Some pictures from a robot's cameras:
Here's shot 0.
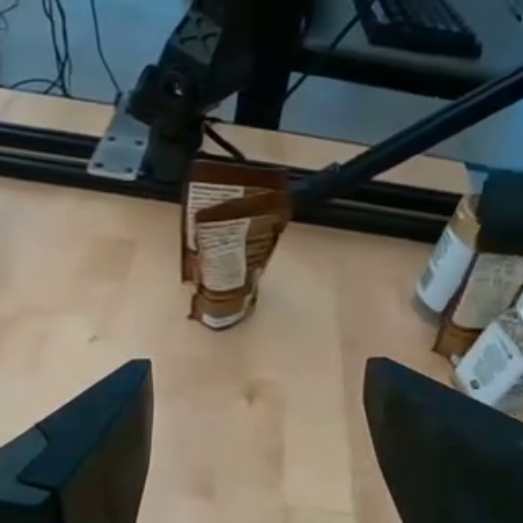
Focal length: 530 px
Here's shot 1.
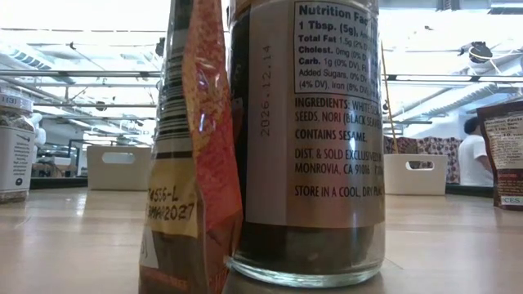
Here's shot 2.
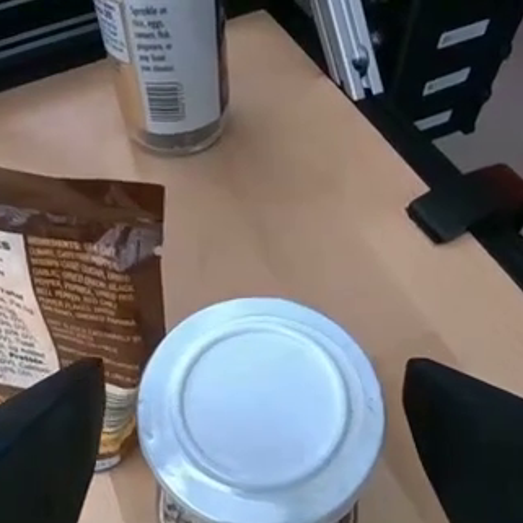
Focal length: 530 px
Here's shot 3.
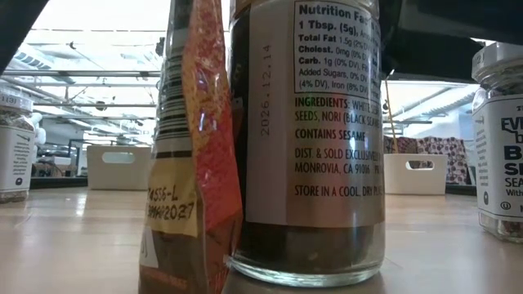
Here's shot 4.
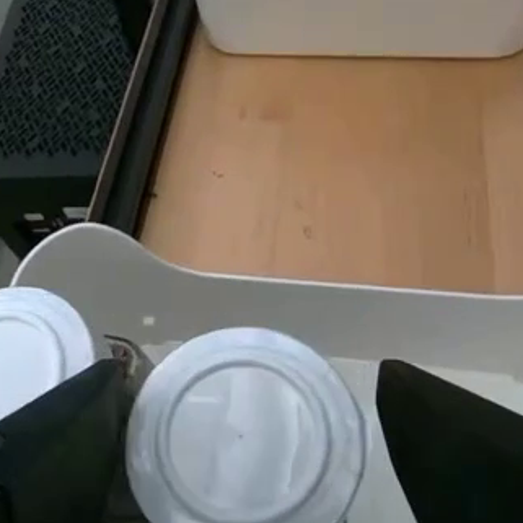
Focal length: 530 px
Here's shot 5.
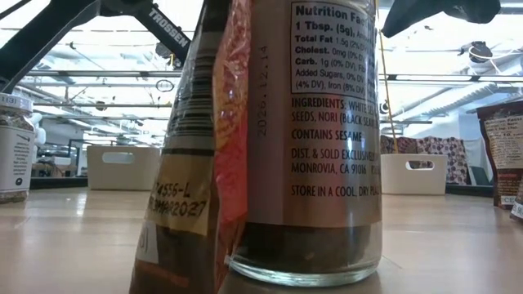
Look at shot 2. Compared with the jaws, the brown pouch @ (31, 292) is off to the left.
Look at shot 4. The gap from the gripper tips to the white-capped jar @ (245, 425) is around 0.02m.
